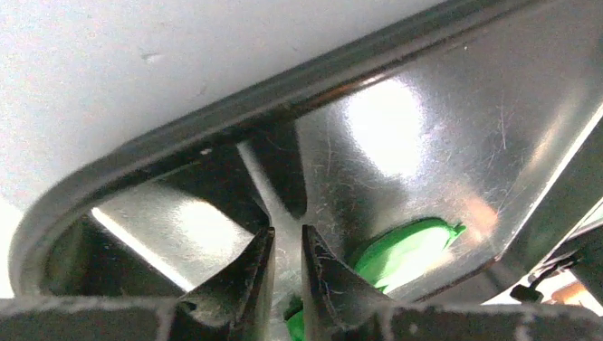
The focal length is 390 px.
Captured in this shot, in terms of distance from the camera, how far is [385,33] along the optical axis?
0.095 m

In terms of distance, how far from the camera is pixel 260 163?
116 mm

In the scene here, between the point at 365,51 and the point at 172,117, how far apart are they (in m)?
0.047

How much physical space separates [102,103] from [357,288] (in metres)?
0.067

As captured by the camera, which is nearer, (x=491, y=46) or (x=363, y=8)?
(x=363, y=8)

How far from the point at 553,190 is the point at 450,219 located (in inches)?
3.51

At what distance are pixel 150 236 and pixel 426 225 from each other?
0.464 ft

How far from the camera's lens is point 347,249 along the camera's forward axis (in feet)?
0.634

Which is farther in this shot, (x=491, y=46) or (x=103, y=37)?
(x=491, y=46)

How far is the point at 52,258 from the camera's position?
0.080 meters

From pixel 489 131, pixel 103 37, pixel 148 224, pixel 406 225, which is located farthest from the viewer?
pixel 406 225

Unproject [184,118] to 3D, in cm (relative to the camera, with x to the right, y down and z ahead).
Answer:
(-2.7, -1.2, 9.0)

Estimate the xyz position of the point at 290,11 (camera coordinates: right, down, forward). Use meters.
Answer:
(-0.002, -0.034, 0.083)

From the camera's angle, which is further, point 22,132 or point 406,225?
point 406,225

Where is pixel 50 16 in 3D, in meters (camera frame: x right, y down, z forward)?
(-0.043, -0.026, 0.065)

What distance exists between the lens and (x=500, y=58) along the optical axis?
0.128 m

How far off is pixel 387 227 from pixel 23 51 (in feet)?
0.537

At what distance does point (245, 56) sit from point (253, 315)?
55 millimetres

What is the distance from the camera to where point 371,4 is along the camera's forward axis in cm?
9.1

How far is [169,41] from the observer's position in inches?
3.04

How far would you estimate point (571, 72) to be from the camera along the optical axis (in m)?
0.155

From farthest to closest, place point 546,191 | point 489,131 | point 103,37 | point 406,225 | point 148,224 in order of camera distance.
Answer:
point 546,191, point 406,225, point 489,131, point 148,224, point 103,37

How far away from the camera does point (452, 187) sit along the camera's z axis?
0.622 ft
